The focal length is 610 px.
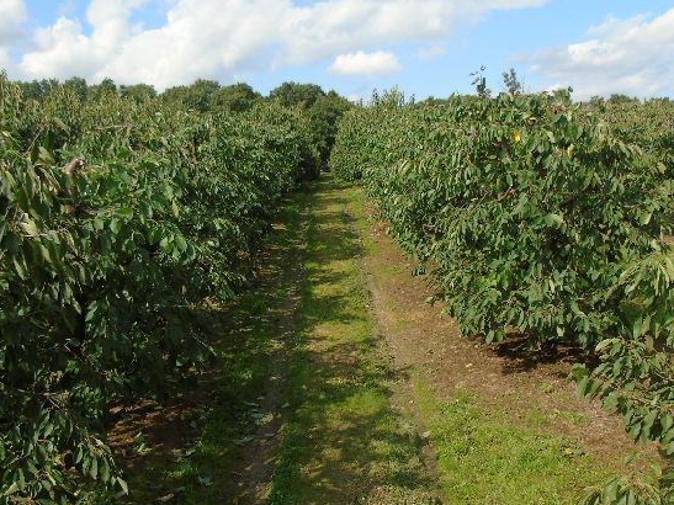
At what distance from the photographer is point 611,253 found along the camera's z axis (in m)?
9.71

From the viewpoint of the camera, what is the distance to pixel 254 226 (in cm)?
1732

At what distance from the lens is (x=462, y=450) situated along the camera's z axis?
27.1 ft

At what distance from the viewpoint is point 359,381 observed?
35.4 ft

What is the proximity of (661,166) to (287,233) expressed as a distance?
1754 centimetres

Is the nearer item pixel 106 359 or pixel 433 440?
pixel 106 359

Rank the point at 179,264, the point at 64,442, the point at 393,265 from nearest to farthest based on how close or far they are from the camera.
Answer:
the point at 64,442
the point at 179,264
the point at 393,265

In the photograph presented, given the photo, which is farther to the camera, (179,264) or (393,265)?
(393,265)

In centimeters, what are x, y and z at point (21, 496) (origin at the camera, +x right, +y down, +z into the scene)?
(-243, 188, 449)

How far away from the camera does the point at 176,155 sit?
9710mm

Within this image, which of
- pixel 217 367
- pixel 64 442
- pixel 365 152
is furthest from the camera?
pixel 365 152

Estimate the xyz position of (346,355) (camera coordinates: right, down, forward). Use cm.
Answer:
(19, 206, 1204)

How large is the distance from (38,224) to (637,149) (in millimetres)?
8433

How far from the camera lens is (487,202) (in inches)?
391

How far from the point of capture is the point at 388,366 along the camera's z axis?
11.4 m

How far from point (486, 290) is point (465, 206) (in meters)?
1.73

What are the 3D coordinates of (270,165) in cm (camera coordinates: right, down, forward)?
(-236, -306, 2145)

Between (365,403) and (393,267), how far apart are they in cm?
942

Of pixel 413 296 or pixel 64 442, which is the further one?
pixel 413 296

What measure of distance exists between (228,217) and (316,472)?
776 centimetres

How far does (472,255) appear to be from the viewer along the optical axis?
10.7 metres

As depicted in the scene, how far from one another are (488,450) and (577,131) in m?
4.78

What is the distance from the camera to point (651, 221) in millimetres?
9422
